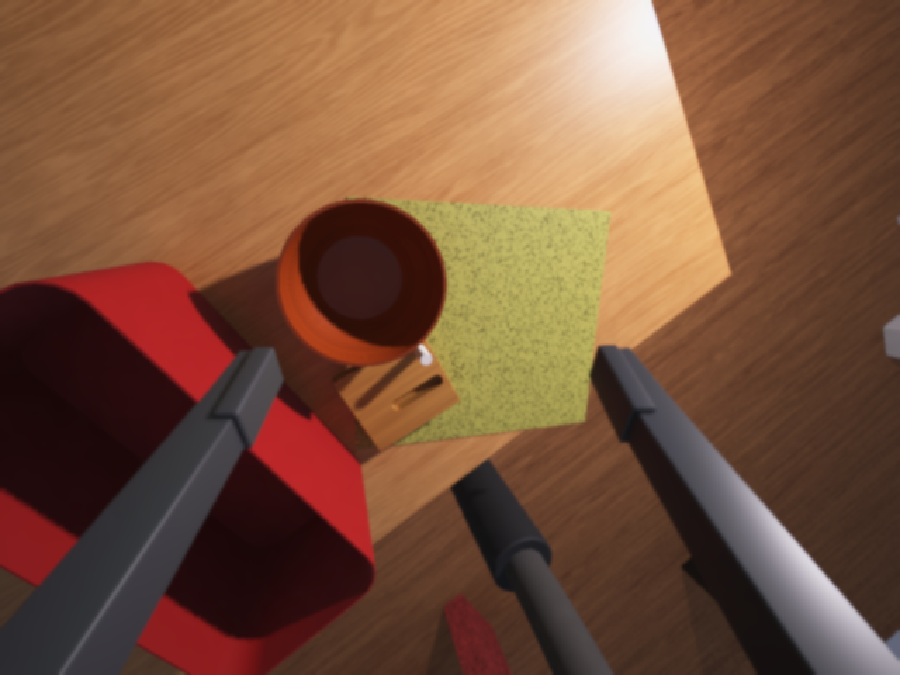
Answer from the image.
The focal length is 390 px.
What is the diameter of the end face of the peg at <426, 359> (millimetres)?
11
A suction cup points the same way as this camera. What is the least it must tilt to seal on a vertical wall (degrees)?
68
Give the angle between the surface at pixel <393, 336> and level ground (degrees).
67
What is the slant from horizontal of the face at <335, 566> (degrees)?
90
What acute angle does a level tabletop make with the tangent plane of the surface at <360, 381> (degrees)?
0
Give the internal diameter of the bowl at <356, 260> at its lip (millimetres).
137
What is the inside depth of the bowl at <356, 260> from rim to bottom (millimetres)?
65
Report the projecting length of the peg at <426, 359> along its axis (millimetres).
35
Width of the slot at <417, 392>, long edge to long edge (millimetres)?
14
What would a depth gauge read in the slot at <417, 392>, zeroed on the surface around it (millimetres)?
15
